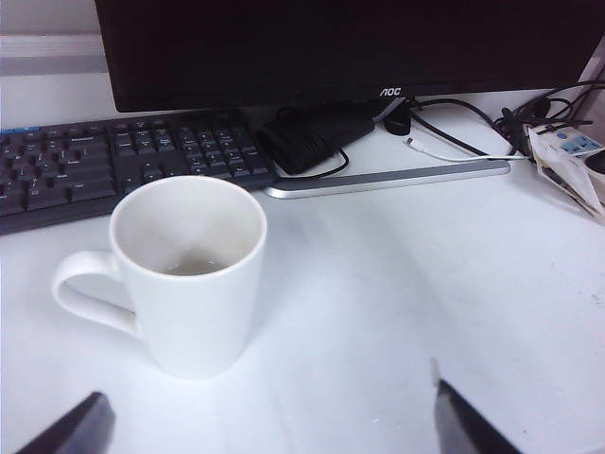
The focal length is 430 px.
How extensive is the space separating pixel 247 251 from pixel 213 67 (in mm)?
187

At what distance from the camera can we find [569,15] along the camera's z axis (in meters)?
0.456

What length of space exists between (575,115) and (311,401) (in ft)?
2.186

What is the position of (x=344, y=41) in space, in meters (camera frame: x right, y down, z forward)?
(0.031, -0.169, 0.390)

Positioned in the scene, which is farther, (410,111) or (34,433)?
(410,111)

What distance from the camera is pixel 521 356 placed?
1.158 ft

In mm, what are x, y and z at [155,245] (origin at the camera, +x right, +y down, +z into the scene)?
(-101, 11, 279)

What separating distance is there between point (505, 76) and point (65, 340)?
1.660 ft

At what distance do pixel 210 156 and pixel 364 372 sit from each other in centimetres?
24.8

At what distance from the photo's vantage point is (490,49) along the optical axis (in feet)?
1.494

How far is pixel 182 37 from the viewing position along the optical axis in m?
0.340

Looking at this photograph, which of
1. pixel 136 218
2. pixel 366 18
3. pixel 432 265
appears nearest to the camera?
pixel 136 218

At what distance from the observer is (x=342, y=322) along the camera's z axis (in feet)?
1.157

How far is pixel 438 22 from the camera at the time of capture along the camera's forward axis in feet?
1.342

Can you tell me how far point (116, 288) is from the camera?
0.346 meters

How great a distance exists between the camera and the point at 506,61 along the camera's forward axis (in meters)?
0.475

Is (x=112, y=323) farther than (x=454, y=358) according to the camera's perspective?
No

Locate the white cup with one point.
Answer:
[188, 274]
